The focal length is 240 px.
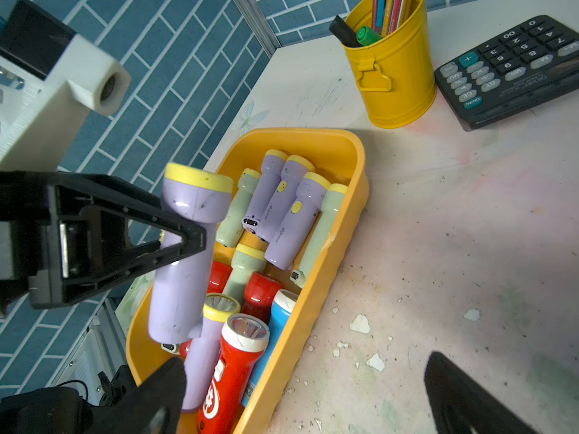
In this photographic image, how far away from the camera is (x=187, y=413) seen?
0.26 metres

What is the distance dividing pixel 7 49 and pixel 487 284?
0.34m

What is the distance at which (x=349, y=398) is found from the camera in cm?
22.9

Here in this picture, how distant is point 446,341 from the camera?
208mm

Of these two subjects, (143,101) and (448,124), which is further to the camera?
(143,101)

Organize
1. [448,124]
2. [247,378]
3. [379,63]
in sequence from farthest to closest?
[448,124] → [379,63] → [247,378]

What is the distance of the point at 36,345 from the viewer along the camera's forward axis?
0.51 metres

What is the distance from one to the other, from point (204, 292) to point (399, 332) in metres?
0.18

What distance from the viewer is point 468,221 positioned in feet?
0.79

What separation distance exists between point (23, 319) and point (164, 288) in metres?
0.54

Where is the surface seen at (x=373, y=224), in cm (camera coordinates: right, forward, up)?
(10.4, 29.4, -0.9)

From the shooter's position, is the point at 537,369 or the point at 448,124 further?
the point at 448,124

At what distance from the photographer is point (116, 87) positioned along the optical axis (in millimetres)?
143

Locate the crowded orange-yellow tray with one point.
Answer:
[359, 179]

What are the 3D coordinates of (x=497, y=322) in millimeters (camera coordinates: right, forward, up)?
(175, 196, -82)

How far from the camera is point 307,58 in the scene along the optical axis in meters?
0.56

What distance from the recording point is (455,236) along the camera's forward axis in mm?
240

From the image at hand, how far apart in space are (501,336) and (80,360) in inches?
28.17
